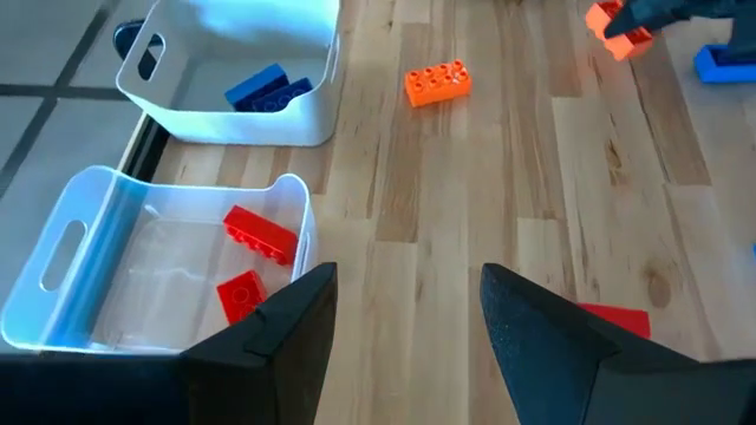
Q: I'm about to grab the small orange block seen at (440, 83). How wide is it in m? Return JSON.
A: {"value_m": 0.037}
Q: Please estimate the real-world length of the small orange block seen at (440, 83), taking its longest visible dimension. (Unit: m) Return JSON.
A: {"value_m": 0.064}
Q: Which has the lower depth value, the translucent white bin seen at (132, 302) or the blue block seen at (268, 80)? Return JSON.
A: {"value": "translucent white bin"}
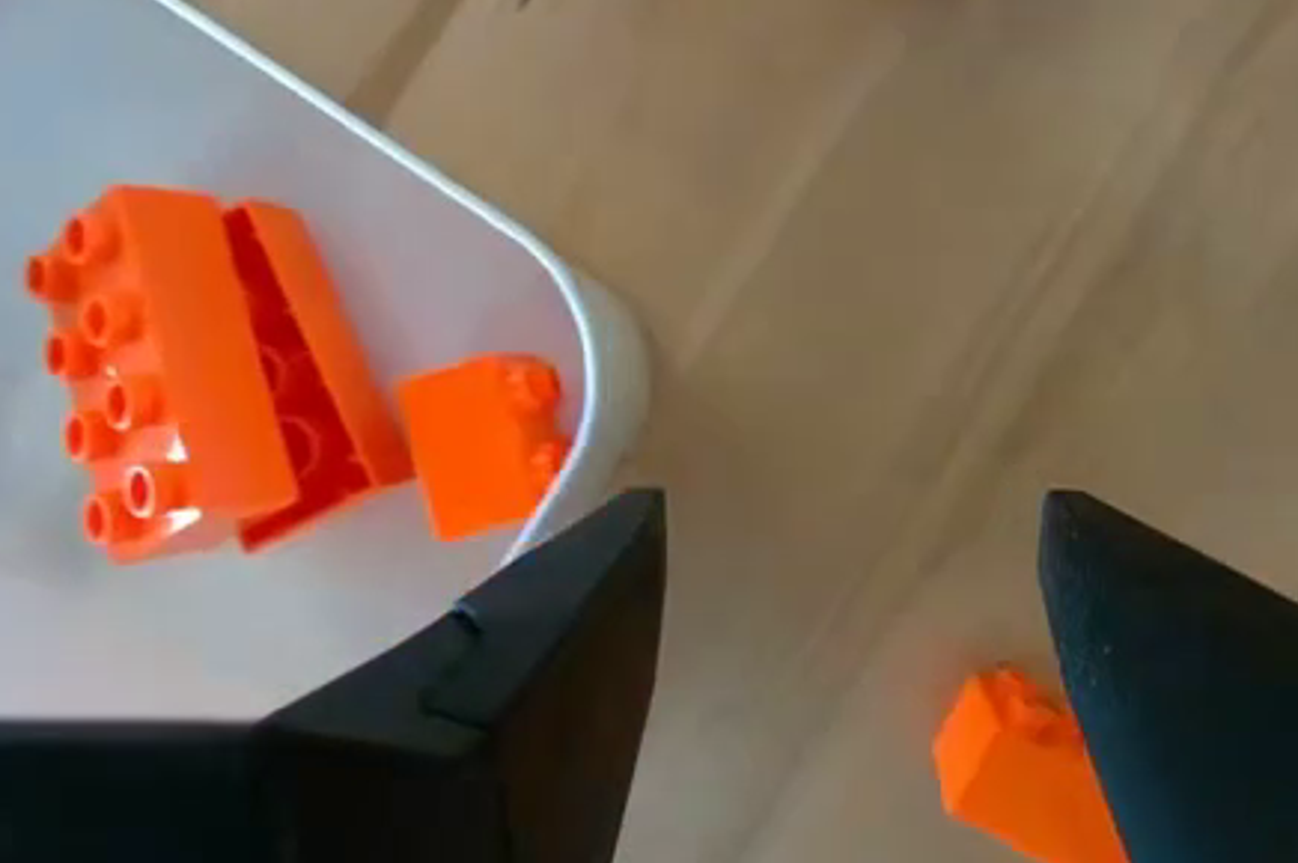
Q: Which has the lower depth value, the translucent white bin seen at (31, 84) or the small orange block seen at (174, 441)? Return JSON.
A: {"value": "small orange block"}
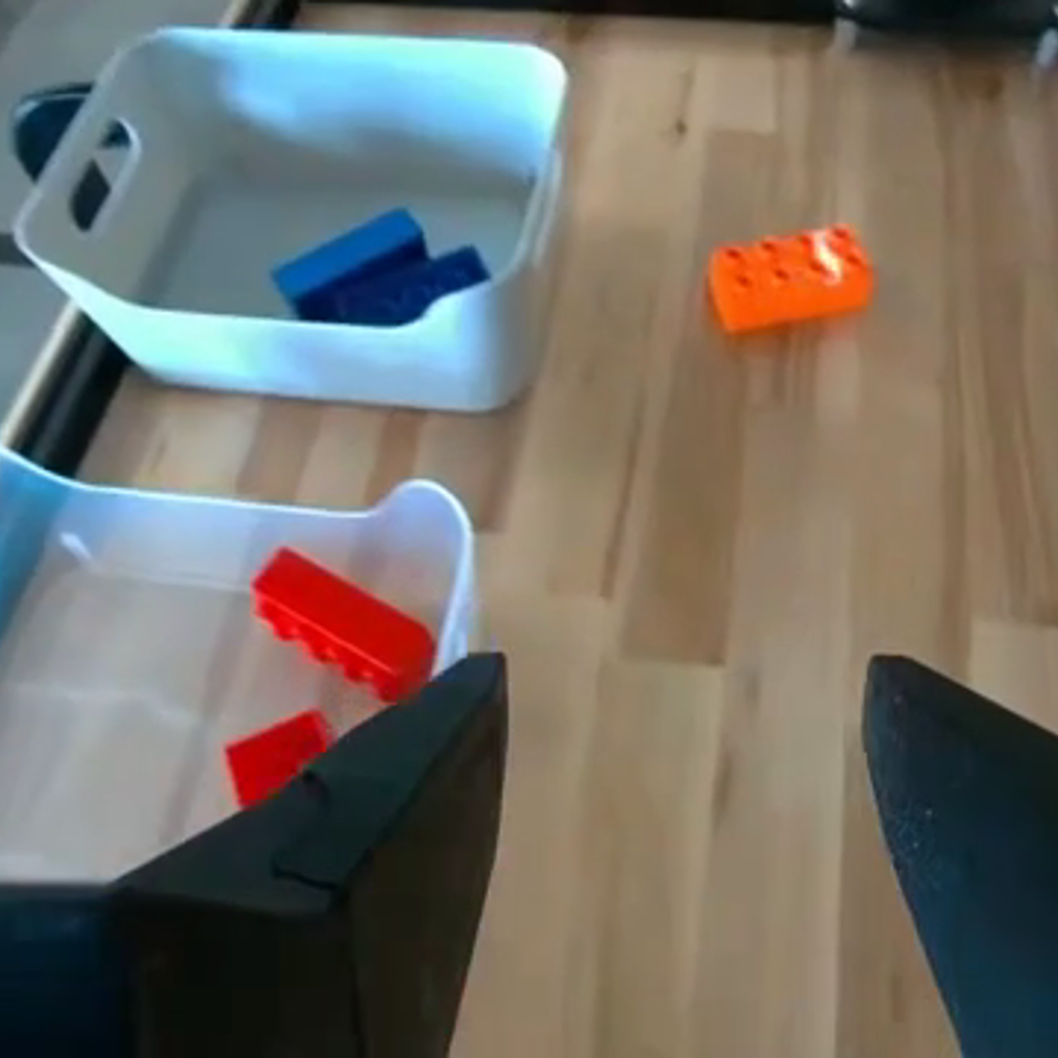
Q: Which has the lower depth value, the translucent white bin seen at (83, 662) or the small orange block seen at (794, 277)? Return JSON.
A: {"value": "translucent white bin"}
